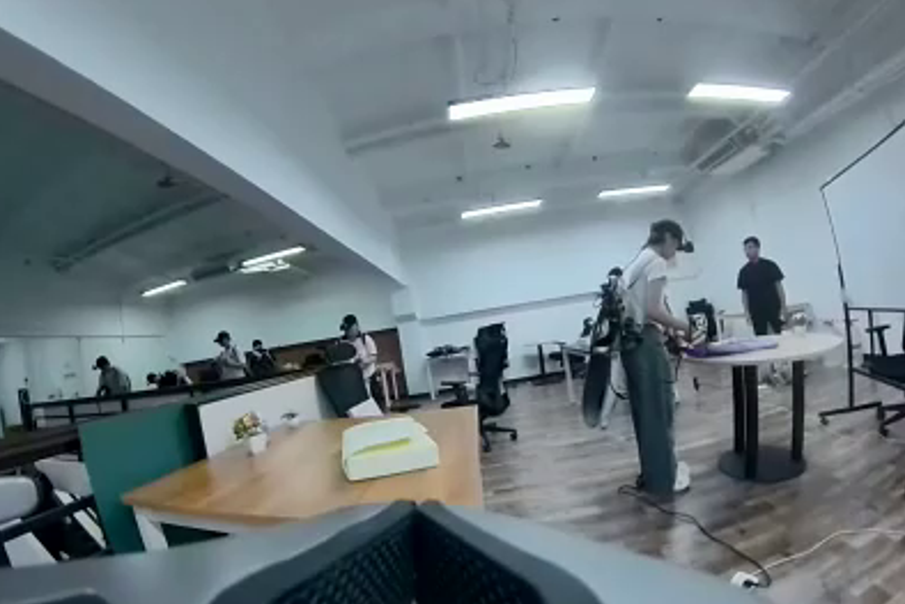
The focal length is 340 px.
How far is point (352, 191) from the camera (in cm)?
370.5
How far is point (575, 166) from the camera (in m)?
4.793
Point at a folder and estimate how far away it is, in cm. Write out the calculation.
Pixel: (387, 451)
Endpoints: (342, 454), (433, 439)
Apparent size = √((433 - 342)² + (454 - 439)²) = 92 px
Actual size ≈ 24.3 cm
Distance = focal length · actual size / apparent size = 340 · 24.3 / 92 = 89.8 cm
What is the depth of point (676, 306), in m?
5.391
